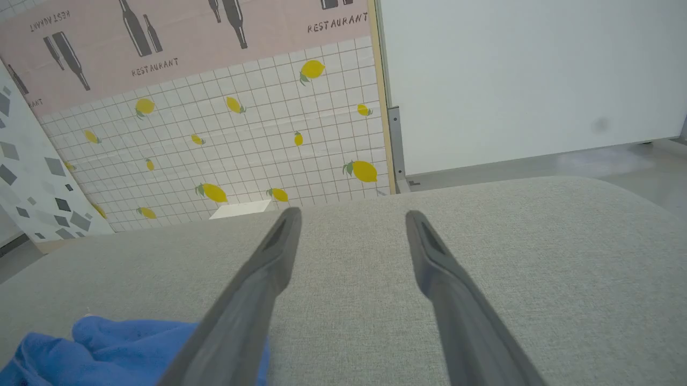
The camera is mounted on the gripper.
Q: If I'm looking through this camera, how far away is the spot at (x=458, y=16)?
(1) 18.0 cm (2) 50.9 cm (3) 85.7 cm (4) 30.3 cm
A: 3
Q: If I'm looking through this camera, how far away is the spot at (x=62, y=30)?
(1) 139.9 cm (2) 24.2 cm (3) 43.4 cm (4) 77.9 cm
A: 4
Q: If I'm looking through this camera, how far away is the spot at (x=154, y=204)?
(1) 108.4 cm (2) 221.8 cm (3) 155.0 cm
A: 1
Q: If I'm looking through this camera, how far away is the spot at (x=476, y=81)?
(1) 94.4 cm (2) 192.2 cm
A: 1
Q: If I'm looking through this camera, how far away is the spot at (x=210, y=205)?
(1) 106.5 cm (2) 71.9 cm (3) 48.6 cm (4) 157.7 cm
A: 1
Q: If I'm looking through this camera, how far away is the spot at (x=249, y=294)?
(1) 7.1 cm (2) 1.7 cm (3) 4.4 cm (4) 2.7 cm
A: 1
